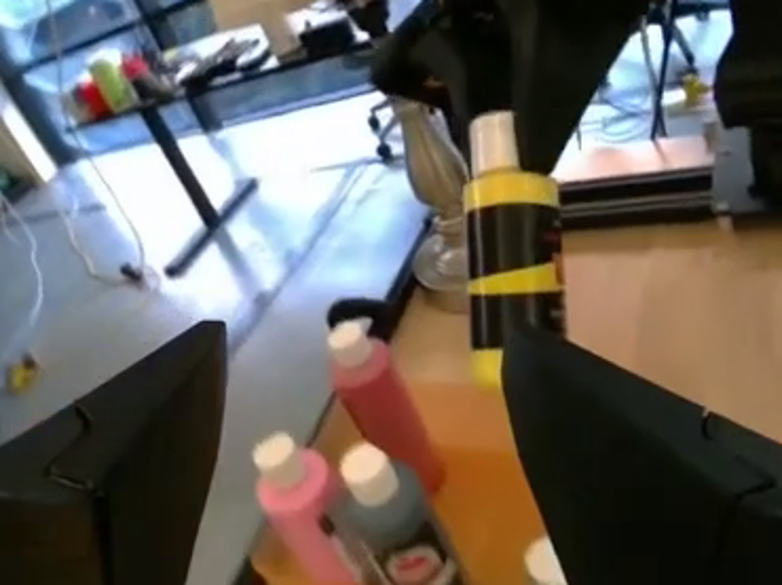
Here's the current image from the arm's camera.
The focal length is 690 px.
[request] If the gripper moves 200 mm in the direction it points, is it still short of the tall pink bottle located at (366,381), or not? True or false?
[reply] true
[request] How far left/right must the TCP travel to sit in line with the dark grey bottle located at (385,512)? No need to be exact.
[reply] right by 37 mm
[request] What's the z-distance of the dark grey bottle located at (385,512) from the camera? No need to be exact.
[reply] about 383 mm
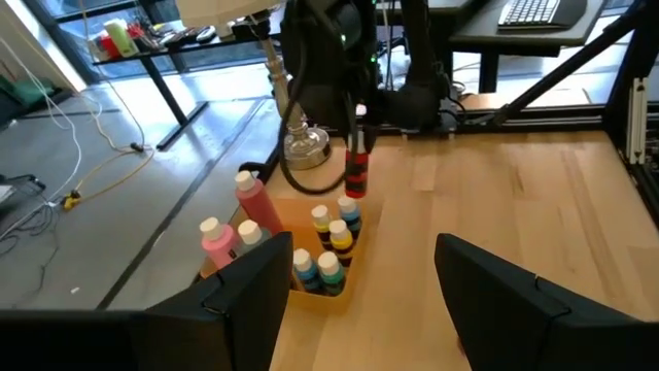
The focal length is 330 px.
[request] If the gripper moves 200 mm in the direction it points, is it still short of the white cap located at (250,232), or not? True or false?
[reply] true
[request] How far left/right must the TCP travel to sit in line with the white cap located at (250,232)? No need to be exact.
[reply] left by 123 mm
